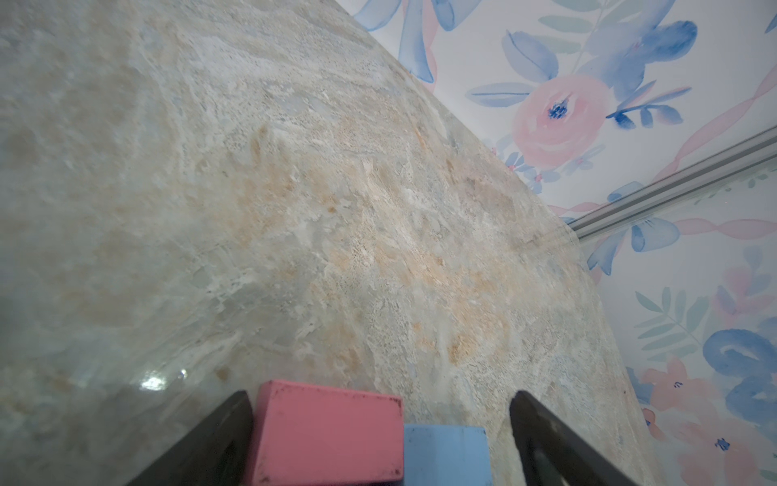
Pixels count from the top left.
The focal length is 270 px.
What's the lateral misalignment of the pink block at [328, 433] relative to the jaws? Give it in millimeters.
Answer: 20 millimeters left
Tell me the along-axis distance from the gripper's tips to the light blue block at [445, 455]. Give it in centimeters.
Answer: approximately 1.1 centimeters
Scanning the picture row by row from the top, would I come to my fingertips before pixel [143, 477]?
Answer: yes
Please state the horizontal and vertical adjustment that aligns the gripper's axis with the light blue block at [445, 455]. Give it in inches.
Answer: 1.2 inches right and 2.1 inches down
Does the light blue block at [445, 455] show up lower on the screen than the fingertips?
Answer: yes
